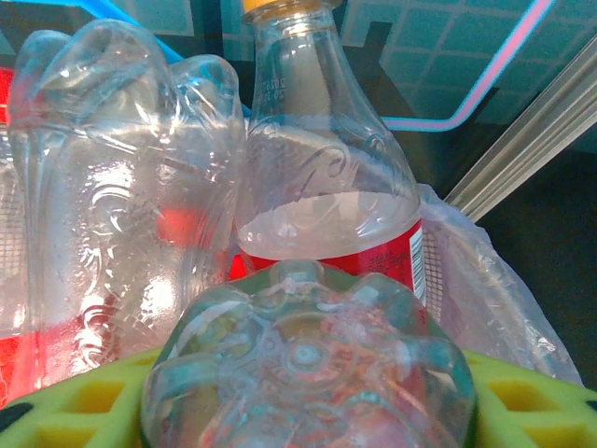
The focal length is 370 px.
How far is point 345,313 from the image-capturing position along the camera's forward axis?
0.231ft

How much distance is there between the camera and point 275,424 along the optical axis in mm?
55

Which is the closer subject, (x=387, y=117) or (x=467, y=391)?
(x=467, y=391)

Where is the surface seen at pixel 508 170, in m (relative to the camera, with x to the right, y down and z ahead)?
(0.225, -0.062, 0.390)

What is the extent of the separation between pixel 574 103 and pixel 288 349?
1.186ft

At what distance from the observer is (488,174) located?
0.41 m

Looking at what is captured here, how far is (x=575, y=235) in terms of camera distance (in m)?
0.34

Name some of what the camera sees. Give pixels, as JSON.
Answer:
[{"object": "red-labelled bottle", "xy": [326, 187]}, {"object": "clear held bottle", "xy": [308, 374]}]

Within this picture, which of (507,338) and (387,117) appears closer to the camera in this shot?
(507,338)

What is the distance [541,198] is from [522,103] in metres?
0.10

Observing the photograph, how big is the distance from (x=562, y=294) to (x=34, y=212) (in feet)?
1.39

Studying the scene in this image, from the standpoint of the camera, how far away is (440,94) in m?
0.33

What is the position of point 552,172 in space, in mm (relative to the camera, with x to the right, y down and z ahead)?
(253, -56, 362)

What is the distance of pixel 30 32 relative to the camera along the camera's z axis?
0.25 meters

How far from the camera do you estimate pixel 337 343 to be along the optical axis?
0.06m

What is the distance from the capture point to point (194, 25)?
0.25 m

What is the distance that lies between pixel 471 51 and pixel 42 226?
0.31 metres

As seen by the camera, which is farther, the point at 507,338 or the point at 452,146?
the point at 452,146
